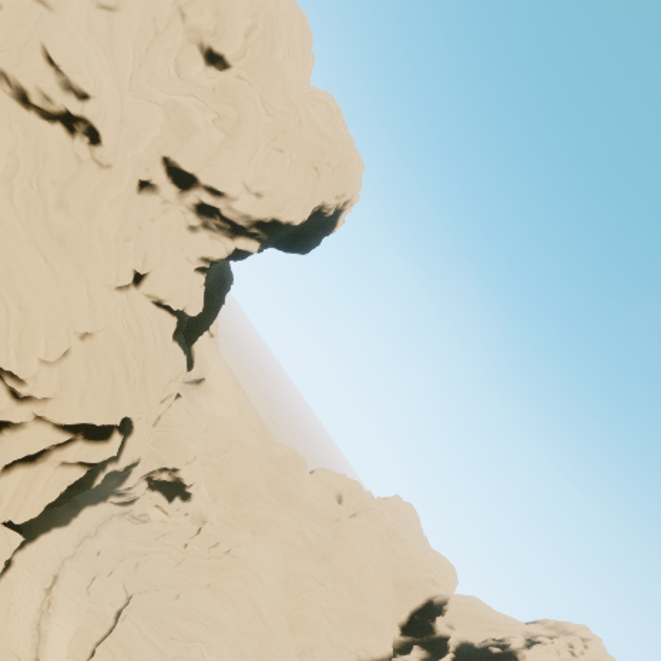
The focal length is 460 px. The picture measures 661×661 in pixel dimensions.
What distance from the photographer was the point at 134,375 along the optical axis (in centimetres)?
3053

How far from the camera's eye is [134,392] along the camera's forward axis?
30306 mm

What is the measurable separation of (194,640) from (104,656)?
7.38 m

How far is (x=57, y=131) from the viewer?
93.9 ft

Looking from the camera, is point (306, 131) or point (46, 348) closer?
point (46, 348)

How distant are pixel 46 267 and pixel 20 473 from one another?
43.6ft

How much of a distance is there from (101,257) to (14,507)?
1738 cm

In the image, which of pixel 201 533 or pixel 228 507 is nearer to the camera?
pixel 201 533

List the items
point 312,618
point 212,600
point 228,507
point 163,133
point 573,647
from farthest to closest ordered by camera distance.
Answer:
1. point 228,507
2. point 312,618
3. point 573,647
4. point 212,600
5. point 163,133

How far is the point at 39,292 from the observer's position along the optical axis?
25.3 m

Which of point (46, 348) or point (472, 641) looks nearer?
point (46, 348)

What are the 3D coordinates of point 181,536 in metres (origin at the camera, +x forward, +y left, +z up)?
(50.25, 17.45, -24.02)

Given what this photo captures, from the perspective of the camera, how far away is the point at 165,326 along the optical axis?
34667 mm

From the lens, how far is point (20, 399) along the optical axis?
82.0 ft

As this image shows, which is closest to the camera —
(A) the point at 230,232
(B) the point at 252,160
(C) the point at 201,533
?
(B) the point at 252,160

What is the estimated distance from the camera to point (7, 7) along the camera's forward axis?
26.0 meters

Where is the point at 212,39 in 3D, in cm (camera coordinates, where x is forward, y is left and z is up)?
(3472, 872, 2100)

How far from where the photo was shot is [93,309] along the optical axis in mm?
28506

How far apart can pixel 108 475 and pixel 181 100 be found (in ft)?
110

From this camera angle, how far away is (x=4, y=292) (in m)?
23.7

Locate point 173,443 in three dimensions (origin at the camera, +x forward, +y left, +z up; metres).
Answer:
(52.38, 18.91, -13.61)

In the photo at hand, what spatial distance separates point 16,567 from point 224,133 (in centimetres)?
3751

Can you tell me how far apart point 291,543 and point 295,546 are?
0.87 metres
